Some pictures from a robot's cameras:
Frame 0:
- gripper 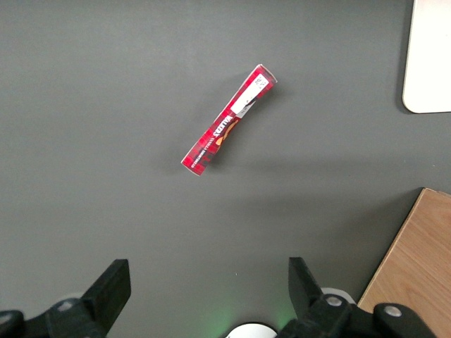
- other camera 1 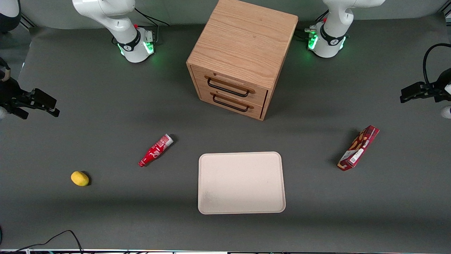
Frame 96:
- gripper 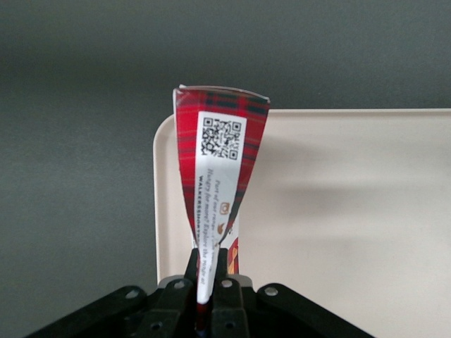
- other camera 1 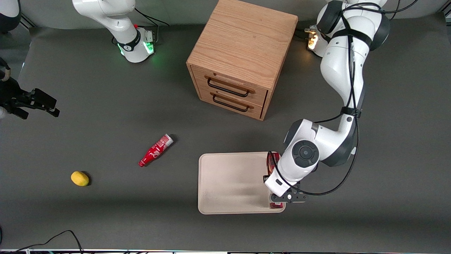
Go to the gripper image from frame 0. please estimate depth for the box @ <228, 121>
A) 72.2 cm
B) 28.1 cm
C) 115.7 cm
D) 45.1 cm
D) 45.1 cm
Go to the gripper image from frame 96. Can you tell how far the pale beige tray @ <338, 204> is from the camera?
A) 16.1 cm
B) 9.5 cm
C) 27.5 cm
C) 27.5 cm
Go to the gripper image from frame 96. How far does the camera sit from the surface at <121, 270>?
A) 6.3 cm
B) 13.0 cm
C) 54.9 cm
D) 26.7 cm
D) 26.7 cm
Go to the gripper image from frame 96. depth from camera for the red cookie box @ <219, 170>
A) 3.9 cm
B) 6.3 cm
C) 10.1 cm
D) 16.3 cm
C) 10.1 cm
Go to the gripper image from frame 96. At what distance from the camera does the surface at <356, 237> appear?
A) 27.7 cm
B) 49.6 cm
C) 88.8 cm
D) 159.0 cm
A) 27.7 cm
